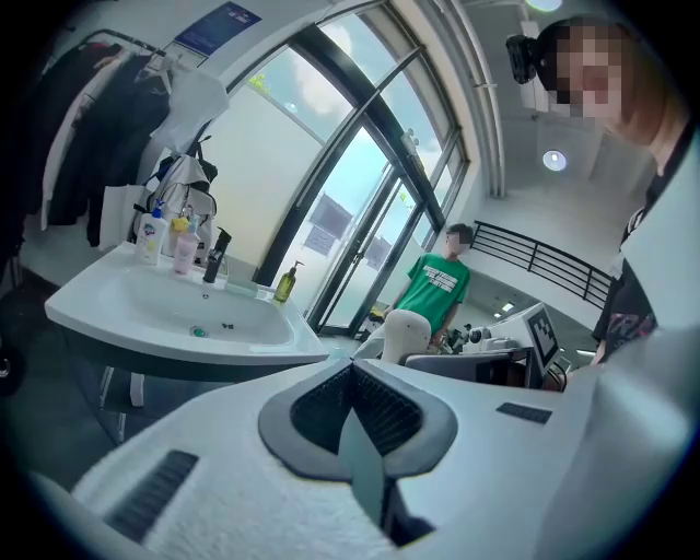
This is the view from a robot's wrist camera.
Input: Please identify which of point 474,291 and point 411,203 is nearest the camera.
Output: point 411,203
Input: Tell me the distance from the camera to point 298,182. Answer in feet.
Output: about 4.1ft
Input: In this picture, how far from the camera is point 463,167 in feet?
Output: about 9.7ft
Input: Depth of point 471,288 from the viewer in feet?
Output: about 13.5ft
Input: Along the viewing direction, how far away is point 375,324 in feet?
Output: about 8.5ft
Input: Tell me how far it is between point 298,182 and point 336,218. Answer in feet.
Output: about 1.7ft
Input: Camera distance of point 336,218 in feet?
Output: about 5.3ft
Input: How much distance lies between point 411,203 and point 463,167, point to point in feet?
Output: about 7.6ft
